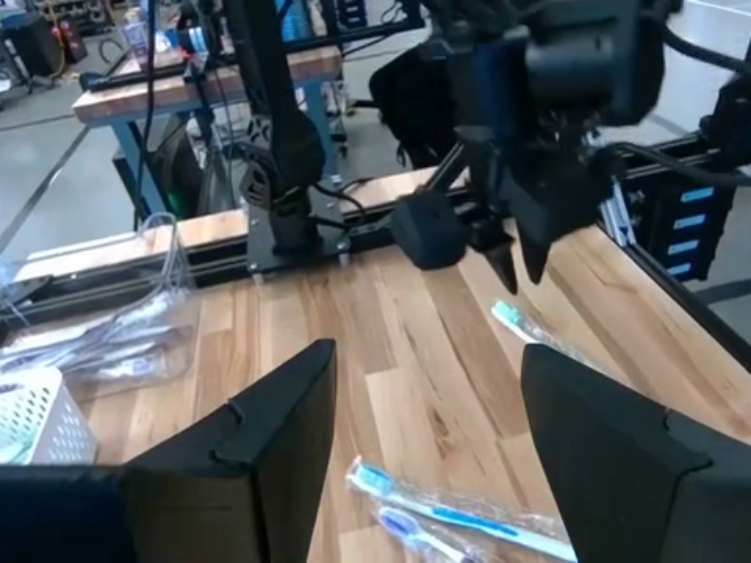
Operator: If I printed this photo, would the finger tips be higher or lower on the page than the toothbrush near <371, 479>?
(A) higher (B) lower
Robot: A
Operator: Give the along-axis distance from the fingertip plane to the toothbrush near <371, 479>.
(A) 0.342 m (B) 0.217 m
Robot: B
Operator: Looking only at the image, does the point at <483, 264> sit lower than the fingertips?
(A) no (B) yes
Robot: A
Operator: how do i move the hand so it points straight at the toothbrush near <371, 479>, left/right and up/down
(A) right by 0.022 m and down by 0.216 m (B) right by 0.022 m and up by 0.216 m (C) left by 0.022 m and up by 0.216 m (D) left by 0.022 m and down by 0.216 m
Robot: D
